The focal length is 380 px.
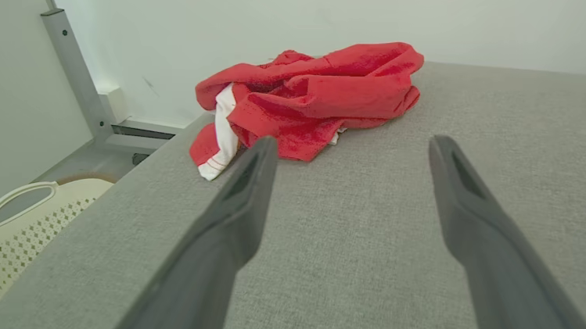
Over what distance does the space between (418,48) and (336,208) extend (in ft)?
1.54

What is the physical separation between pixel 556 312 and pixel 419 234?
0.20 m

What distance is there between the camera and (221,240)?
0.08m

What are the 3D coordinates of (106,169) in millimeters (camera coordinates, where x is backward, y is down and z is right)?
(-991, 11, -448)

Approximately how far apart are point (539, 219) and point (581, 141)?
4.26 inches

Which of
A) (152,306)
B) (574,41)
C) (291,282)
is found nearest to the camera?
(152,306)

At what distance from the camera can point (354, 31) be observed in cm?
66.8

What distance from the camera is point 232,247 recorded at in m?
0.09

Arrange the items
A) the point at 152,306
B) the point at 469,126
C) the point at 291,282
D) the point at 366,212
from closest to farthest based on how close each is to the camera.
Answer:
the point at 152,306 → the point at 291,282 → the point at 366,212 → the point at 469,126

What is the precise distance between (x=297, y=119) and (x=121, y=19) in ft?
2.34

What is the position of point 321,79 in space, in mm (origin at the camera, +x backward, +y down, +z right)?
(-301, -68, 23)

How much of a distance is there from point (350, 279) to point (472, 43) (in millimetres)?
527

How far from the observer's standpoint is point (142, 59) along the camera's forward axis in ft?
2.94

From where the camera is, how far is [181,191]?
330 millimetres

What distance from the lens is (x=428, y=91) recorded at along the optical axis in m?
0.40

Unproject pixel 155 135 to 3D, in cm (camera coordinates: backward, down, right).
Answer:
(-99.8, -7.4, -33.9)

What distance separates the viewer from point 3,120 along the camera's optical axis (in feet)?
2.54

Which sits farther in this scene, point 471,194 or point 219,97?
point 219,97

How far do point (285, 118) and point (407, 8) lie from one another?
0.42m

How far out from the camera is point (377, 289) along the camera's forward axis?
22.6 cm

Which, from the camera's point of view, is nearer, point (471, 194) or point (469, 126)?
point (471, 194)

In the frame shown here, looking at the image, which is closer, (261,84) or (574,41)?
(261,84)

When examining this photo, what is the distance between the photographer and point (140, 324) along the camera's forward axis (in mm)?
64
